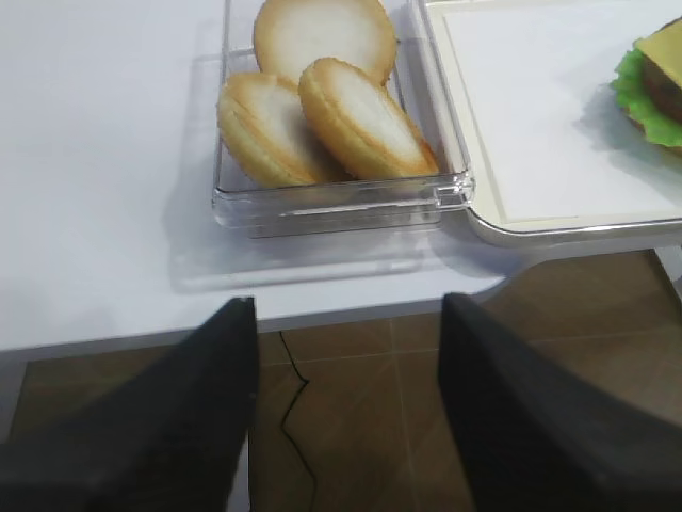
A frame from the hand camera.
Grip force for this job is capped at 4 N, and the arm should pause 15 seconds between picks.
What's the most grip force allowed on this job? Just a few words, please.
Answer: 4 N
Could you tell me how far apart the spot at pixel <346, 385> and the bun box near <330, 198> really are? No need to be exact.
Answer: 91 cm
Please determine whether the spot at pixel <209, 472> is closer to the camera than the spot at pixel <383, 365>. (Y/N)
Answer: Y
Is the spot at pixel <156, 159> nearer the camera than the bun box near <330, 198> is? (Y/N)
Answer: N
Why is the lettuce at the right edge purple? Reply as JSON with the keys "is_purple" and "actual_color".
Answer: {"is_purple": false, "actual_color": "green"}
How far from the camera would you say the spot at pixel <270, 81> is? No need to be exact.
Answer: 31 cm
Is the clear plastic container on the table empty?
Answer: No, there are buns in it.
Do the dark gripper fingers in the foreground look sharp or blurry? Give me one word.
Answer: Blurry
